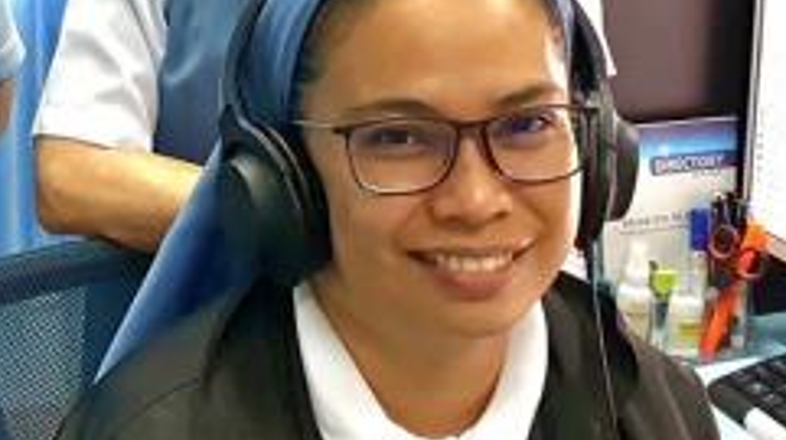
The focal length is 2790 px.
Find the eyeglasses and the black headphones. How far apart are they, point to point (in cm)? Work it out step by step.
Eyeglasses: pixel (441, 138), depth: about 149.8 cm
Black headphones: pixel (295, 190), depth: about 149.5 cm
Gap across the image: about 8.4 cm
Depth gap = 149.8 - 149.5 = 0.3 cm
Total distance = sqrt(gap across the image^2 + depth gap^2) = sqrt(8.4^2 + 0.3^2) = 8.4 cm
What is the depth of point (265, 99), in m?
1.535
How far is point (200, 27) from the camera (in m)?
1.883
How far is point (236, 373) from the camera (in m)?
1.555
